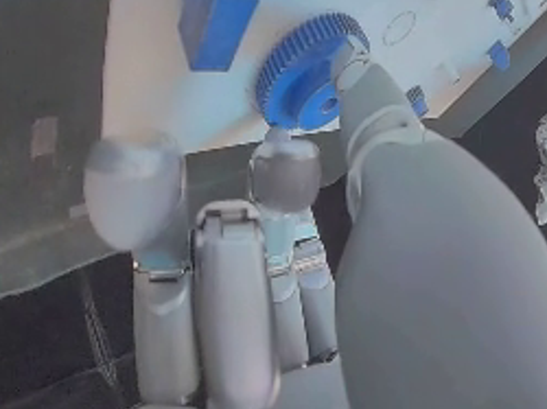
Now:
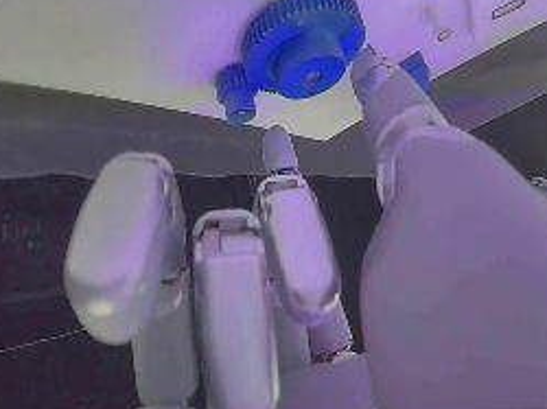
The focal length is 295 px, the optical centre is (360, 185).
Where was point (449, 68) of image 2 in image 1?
[517, 37]
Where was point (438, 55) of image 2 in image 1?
[508, 32]
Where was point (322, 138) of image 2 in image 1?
[438, 116]
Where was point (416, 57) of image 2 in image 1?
[499, 45]
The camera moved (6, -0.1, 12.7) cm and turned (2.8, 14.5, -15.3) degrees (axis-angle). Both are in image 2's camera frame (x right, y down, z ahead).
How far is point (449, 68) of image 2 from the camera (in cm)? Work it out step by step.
Match in image 1: (517, 37)
Lens distortion: too large to triangulate
Estimated depth ≈ 25.0 cm
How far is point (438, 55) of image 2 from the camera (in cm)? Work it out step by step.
Match in image 1: (508, 32)
Lens distortion: too large to triangulate
Estimated depth ≈ 21.8 cm
